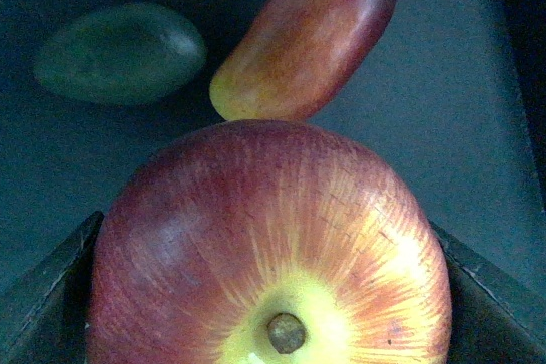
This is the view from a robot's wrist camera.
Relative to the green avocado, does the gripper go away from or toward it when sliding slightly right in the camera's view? Away from.
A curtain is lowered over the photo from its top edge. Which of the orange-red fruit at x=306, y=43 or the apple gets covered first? The orange-red fruit.
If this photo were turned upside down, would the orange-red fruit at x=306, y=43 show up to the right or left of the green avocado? Left.
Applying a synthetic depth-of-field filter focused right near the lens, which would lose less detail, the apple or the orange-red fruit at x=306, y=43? The apple.
